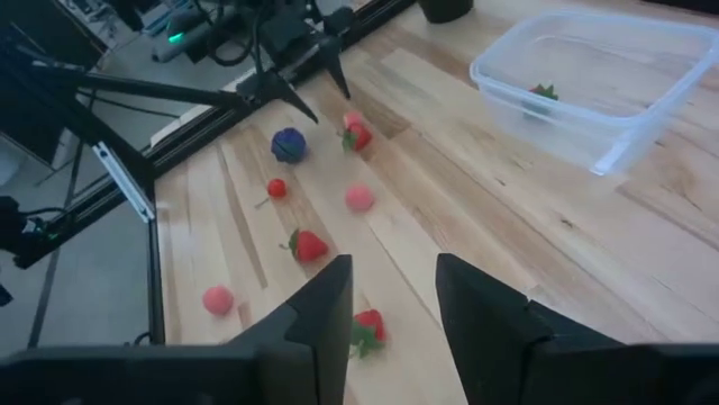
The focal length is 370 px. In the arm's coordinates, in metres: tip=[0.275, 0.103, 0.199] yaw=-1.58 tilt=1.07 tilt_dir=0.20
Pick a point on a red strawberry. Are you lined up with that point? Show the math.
Red strawberry: at (308, 248)
Where the gripper would land, going straight down: (484, 403)
Error right in the image ~ -0.153 m
Error up in the image ~ 0.160 m
Image right, in the arm's axes = (cos(yaw), sin(yaw)) = (cos(-1.58), sin(-1.58)) = (-0.009, -1.000)
Image up, in the arm's axes = (-sin(yaw), cos(yaw)) = (1.000, -0.009)
Move = error right * image right + error up * image up = -0.153 * (-0.009, -1.000) + 0.160 * (1.000, -0.009) = (0.161, 0.152) m
Goal = tip + move = (0.275, 0.103) + (0.161, 0.152) = (0.436, 0.255) m
Distance to move = sqrt(0.161**2 + 0.152**2) = 0.221 m
Lined up (within 0.02 m)? 0.221 >= 0.02, so no
